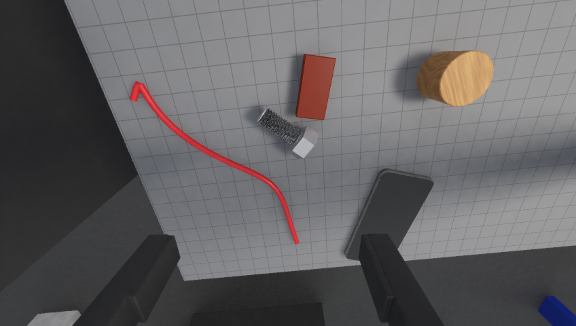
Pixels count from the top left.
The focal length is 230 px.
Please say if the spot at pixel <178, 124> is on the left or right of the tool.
left
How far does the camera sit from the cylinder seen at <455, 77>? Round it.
about 20 cm
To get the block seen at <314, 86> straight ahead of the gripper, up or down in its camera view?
up
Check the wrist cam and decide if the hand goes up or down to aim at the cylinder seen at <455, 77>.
up
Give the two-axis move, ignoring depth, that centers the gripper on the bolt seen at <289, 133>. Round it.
1 cm to the right and 0 cm up
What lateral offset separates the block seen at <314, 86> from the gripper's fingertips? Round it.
3 cm to the right
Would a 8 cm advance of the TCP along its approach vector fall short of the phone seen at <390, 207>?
yes
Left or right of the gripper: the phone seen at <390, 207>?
right
